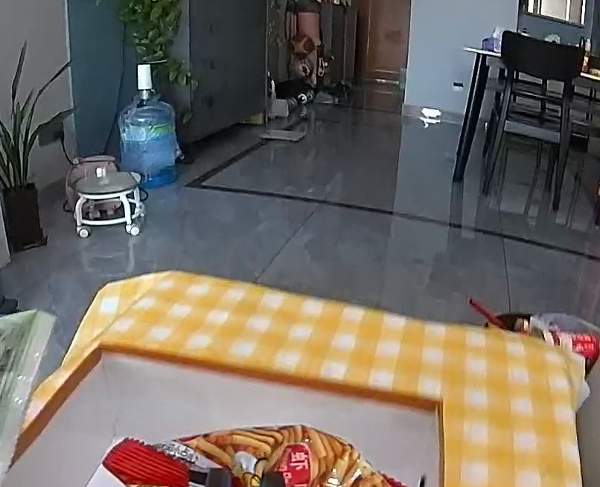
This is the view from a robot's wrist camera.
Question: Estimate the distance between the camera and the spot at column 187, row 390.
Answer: 0.45 meters

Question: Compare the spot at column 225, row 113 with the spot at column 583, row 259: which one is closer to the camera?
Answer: the spot at column 583, row 259

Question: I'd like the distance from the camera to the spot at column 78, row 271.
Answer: 1.74 meters

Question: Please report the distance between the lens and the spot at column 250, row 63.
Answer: 3.54 meters

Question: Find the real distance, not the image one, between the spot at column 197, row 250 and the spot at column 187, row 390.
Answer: 1.51 meters

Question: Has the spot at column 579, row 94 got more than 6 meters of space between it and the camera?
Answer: no

